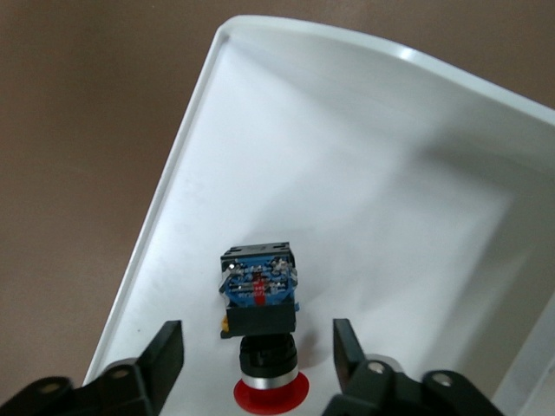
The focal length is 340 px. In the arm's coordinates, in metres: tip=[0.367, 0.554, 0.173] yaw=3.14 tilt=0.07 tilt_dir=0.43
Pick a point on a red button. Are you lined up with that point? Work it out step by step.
Red button: pixel (262, 339)
Spot straight below the gripper: (262, 309)
Error right in the image ≈ -0.002 m
Error up in the image ≈ -0.020 m
Image right, in the arm's axes = (cos(yaw), sin(yaw)) = (cos(3.14), sin(3.14)) = (-1.000, 0.002)
Image up, in the arm's axes = (-sin(yaw), cos(yaw)) = (-0.002, -1.000)
Move = error right · image right + error up · image up = -0.002 · (-1.000, 0.002) + (-0.020) · (-0.002, -1.000) = (0.002, 0.020) m
New position = tip + move = (0.367, 0.554) + (0.002, 0.020) = (0.369, 0.574) m
Length of the move = √(0.002² + 0.020²) = 0.02010 m
Lined up (within 0.02 m)? 0.02010 ≥ 0.02, so no
